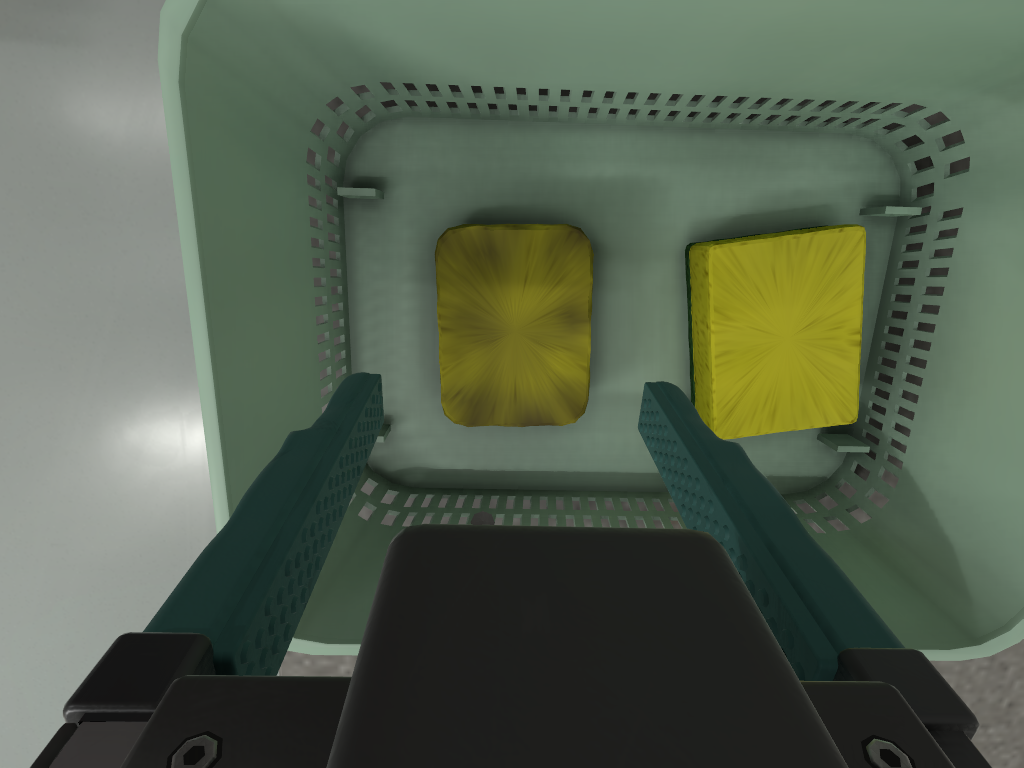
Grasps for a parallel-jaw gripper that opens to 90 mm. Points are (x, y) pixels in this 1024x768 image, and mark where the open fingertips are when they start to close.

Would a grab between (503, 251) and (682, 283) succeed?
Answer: No

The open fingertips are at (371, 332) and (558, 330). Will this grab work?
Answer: No

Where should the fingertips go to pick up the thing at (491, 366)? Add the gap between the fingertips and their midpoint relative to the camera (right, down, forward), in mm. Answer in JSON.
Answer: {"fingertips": [[420, 323], [607, 323]], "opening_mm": 89, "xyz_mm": [1, -29, 253]}

